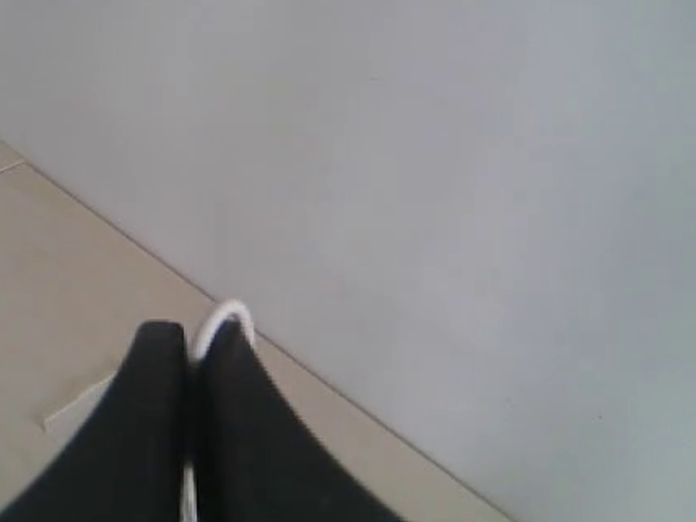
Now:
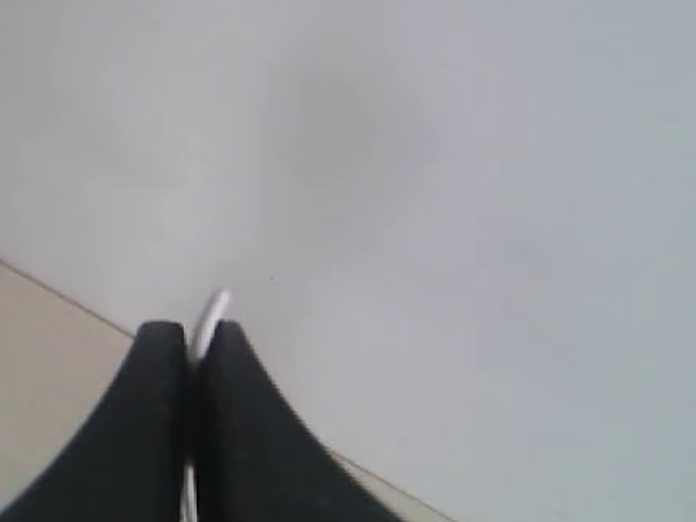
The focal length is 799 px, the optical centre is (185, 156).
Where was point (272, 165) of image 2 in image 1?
[608, 288]
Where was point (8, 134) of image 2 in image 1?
[310, 229]
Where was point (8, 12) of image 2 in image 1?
[322, 113]
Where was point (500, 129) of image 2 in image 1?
out of view
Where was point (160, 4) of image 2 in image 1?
[484, 110]
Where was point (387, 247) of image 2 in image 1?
out of view
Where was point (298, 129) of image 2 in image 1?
[644, 251]
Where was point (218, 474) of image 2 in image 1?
on the gripper
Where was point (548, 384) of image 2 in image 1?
out of view
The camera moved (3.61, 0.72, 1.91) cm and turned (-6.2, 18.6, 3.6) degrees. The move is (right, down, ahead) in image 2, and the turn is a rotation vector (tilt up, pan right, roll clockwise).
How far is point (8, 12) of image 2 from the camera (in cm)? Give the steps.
In image 1: (322, 113)
Lens distortion: small
Corrected for the turn = (322, 113) rotated by (6.2, -18.6, -3.6) degrees = (54, 25)
Disparity in x = 54 - 8 = 46 px
Pixels from centre = 54 - 185 = -131 px
Depth = (focal length × move right - pixels from centre × move ahead) / disparity = (799 × 3.61 - (-131) × 1.91) / 46 = (2884.39 - (-250.21)) / 46 = 3134.6 / 46 = 68.1 cm
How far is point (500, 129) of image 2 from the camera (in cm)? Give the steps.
In image 1: out of view, so can't triangulate
Depth ≈ 53.4 cm
